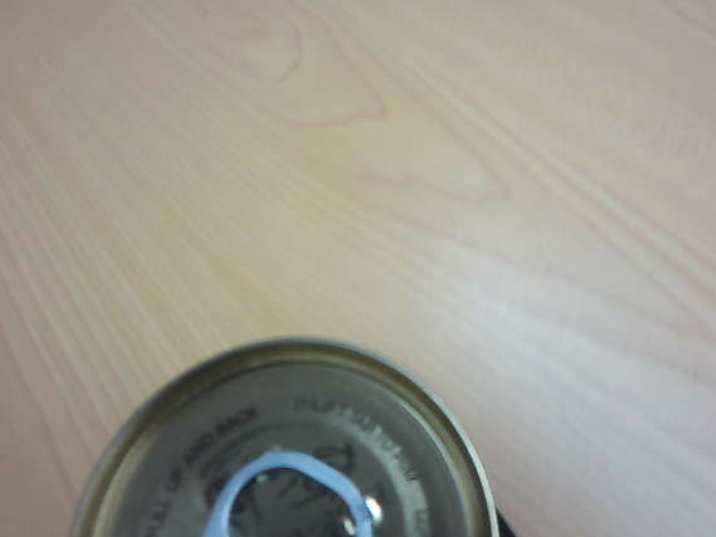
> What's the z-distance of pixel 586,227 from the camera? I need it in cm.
about 22.5 cm
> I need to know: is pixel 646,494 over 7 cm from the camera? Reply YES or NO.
YES
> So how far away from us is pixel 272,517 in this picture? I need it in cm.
about 8.0 cm
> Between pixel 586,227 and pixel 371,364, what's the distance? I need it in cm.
about 16.3 cm
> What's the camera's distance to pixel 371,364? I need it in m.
about 0.090 m
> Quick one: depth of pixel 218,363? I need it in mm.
about 92 mm
